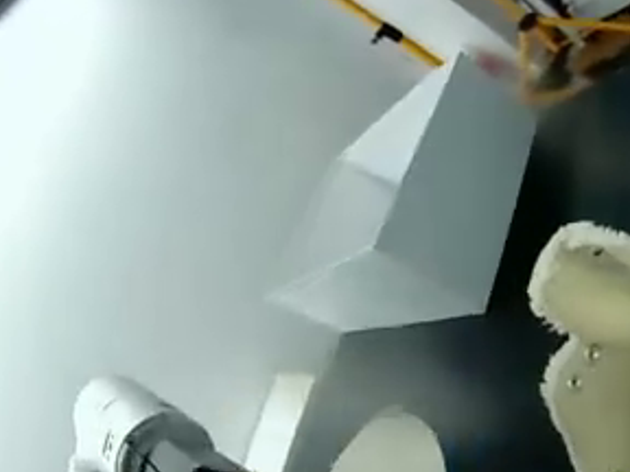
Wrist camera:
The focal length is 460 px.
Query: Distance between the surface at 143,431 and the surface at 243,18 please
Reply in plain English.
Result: ~6.3 ft
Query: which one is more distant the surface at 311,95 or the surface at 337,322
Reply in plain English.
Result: The surface at 311,95 sits farther back.
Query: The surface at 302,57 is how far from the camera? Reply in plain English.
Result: The depth is 6.2 ft.
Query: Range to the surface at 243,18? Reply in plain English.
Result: About 6.1 ft from the camera.
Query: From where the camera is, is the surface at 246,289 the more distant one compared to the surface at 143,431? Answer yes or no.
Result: Yes.
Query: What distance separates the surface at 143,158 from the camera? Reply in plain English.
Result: 5.2 ft or so.
